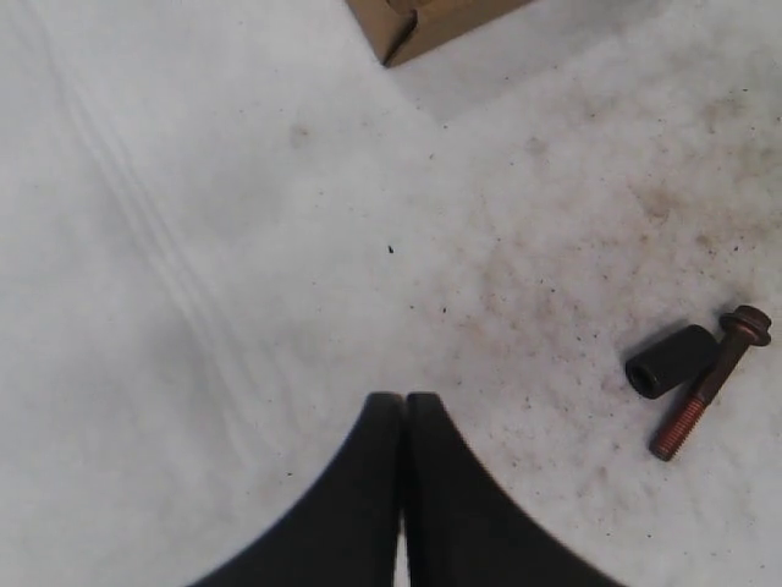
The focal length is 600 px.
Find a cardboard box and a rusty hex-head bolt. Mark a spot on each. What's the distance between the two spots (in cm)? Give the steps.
Cardboard box: pixel (403, 29), depth ≈ 20.8 cm
Rusty hex-head bolt: pixel (745, 327), depth ≈ 24.8 cm
Difference across the image ≈ 17.6 cm
Depth difference = 24.8 − 20.8 = 4.0 cm
Straight-line distance = √(difference across the image² + depth difference²) = √(17.6² + 4.0²) = 18.0 cm
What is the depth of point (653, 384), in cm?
23.5
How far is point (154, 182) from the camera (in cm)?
20.8
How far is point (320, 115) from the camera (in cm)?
22.6
